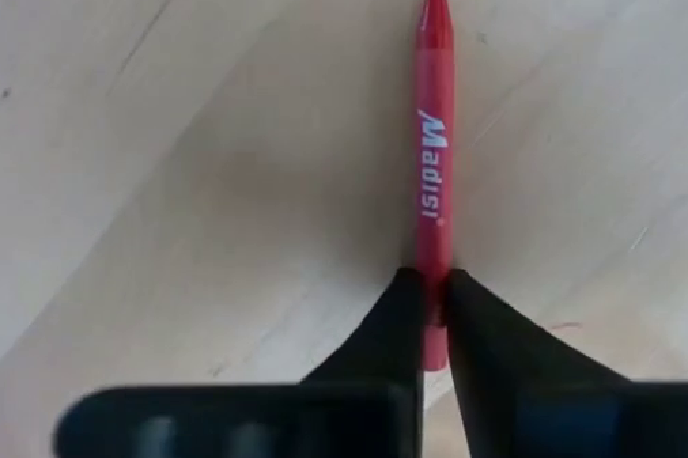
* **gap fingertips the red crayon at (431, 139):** 4.0 centimeters
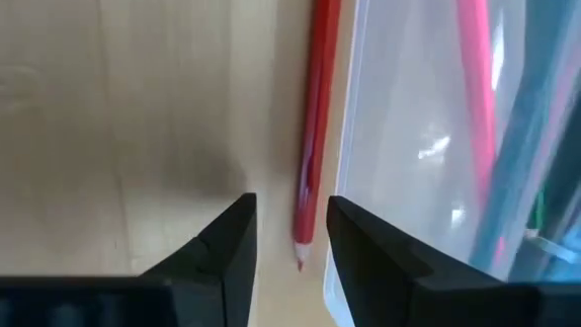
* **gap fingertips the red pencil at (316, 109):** 3.6 centimeters
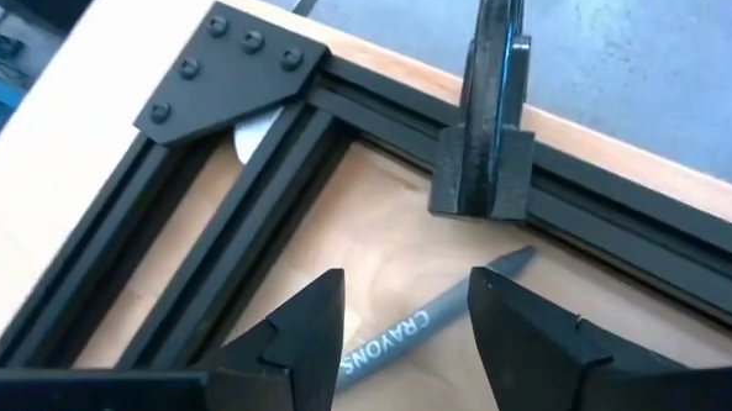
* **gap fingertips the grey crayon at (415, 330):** 2.2 centimeters
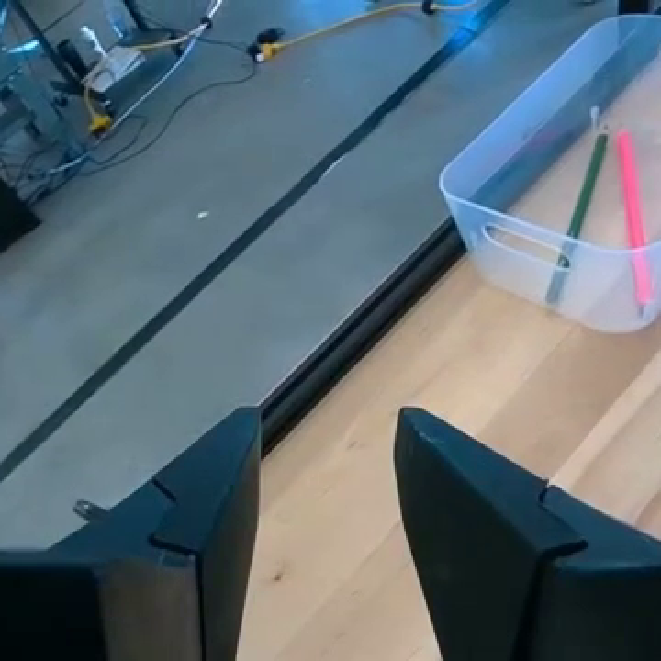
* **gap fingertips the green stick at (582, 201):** 39.7 centimeters
